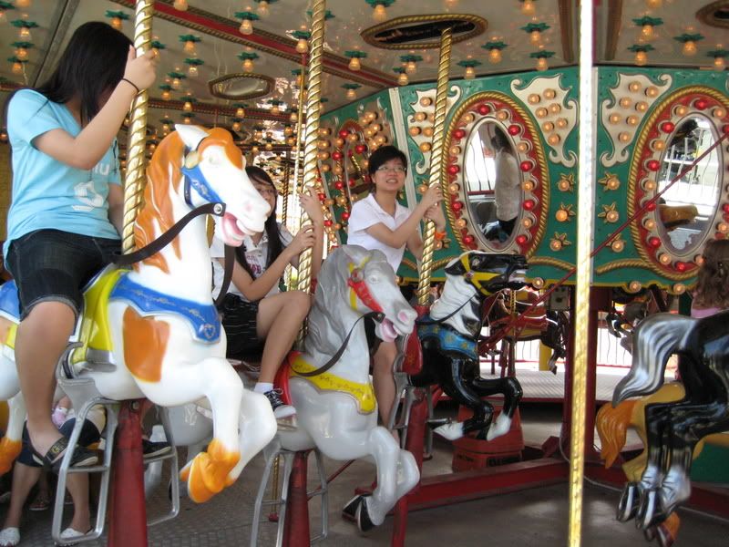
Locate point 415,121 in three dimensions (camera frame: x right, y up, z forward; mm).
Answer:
(349, 1028, 5043)

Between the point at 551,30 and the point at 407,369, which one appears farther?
the point at 551,30

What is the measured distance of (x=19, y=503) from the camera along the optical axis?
3.28 metres

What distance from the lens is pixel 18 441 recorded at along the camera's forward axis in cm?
214

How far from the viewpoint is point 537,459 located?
5.11 metres

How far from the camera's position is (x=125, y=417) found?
1.92 m

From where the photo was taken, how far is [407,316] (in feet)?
7.95

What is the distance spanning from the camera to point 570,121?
463cm

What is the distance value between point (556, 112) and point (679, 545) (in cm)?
256

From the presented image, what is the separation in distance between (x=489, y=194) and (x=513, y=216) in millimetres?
215

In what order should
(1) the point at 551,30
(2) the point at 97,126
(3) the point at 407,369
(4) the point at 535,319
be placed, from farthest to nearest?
1. (4) the point at 535,319
2. (1) the point at 551,30
3. (3) the point at 407,369
4. (2) the point at 97,126

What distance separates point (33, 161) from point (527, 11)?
283cm

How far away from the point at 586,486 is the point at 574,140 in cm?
217

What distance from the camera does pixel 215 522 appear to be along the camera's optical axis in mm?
3703

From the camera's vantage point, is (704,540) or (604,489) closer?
(704,540)

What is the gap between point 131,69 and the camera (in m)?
1.84

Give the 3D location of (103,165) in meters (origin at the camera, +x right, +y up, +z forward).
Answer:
(-0.74, 0.30, 2.10)

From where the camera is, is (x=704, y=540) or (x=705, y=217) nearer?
(x=704, y=540)

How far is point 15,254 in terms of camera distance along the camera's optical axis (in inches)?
75.0

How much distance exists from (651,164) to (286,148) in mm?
3688

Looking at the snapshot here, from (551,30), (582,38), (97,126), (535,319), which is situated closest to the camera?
(582,38)

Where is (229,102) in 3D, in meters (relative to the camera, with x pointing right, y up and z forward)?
(-1.07, 1.35, 5.89)

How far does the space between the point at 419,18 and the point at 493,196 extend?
4.46 ft
